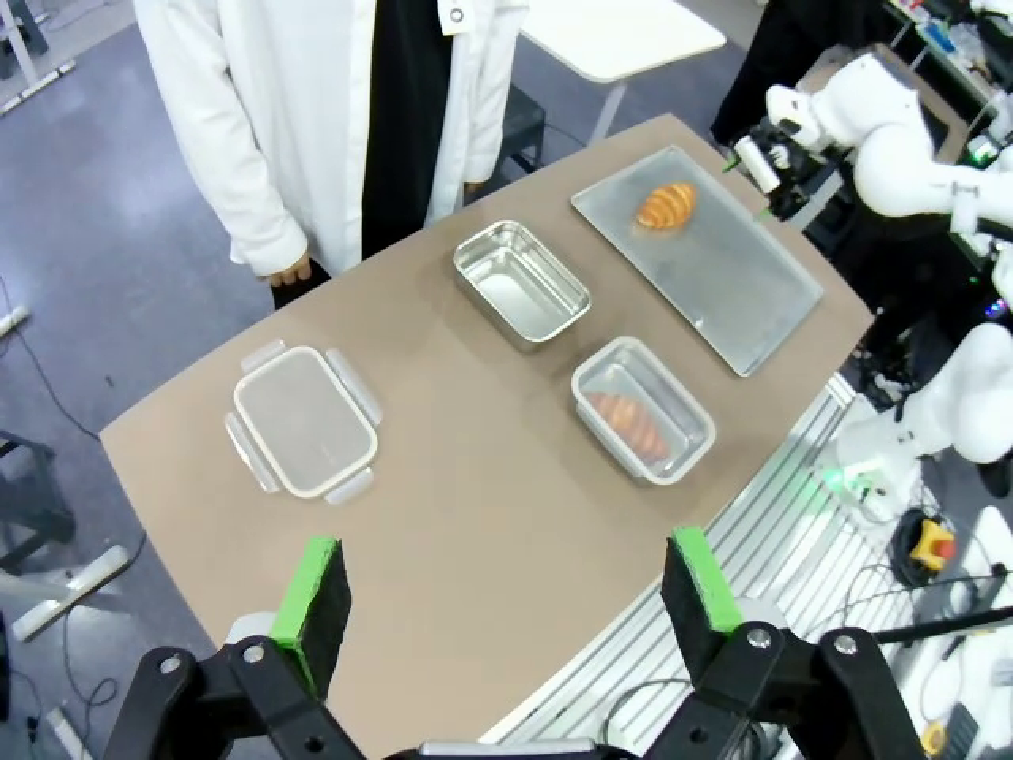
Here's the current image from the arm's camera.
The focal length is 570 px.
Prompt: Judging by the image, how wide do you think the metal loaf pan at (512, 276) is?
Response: 18.4 cm or so.

